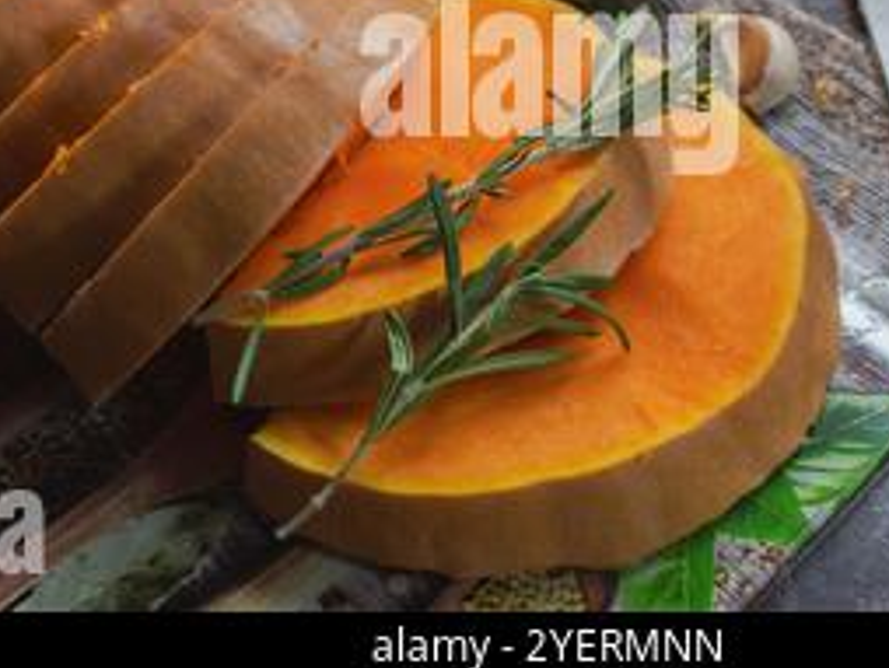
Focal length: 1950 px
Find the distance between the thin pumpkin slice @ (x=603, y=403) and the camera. Approximately 458 millimeters
